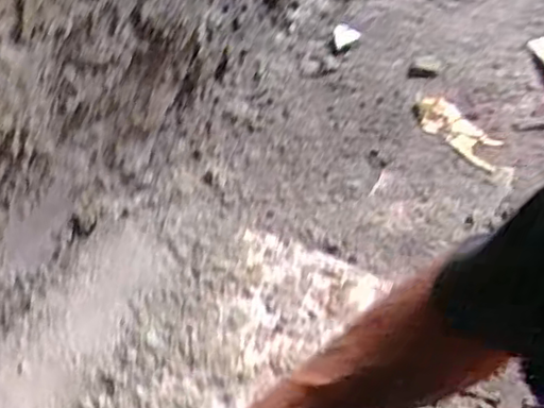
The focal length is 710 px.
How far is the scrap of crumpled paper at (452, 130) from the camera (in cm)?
115.3
